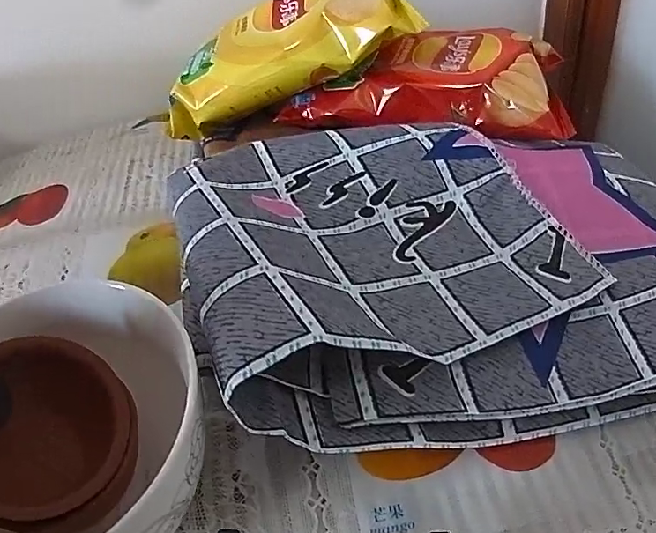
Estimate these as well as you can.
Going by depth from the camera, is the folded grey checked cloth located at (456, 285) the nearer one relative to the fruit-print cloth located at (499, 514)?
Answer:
No
